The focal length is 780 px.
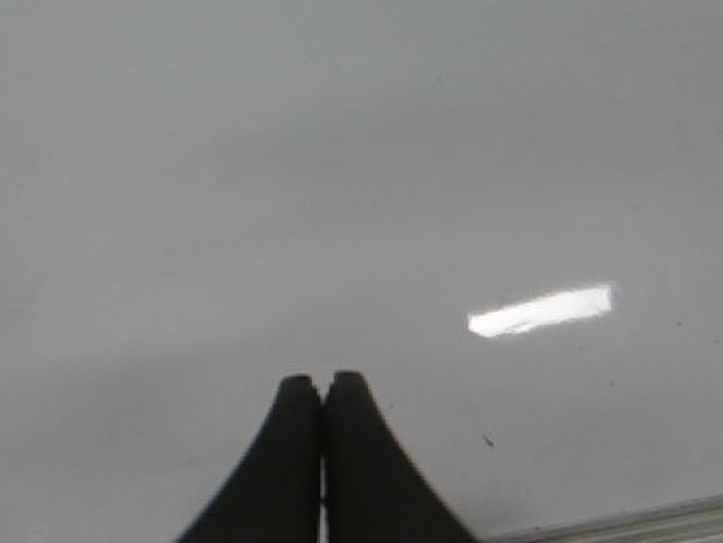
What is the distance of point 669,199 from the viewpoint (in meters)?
0.222

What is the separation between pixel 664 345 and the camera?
22.2 centimetres

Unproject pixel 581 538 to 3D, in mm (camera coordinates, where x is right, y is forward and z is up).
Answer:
(57, 212, -69)

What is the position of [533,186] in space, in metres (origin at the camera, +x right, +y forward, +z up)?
(0.049, 0.225, 0.024)

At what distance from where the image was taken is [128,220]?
0.235 meters

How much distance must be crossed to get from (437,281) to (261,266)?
52 mm

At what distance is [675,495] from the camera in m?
0.222

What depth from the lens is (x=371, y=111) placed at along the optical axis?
0.229 metres

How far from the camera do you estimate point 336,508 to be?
83mm

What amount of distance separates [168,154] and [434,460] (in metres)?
0.120

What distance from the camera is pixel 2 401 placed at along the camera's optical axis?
0.241 m

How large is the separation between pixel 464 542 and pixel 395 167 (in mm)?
163

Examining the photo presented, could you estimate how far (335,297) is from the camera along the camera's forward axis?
0.231 meters

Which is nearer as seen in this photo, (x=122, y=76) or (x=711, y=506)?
(x=711, y=506)

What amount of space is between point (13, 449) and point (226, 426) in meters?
0.067

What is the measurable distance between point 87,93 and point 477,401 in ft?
0.489

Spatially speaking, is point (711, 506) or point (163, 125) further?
point (163, 125)

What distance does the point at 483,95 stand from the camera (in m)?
0.226

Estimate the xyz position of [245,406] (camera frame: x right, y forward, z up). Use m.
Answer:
(-0.035, 0.235, -0.040)

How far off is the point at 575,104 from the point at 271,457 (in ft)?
0.545
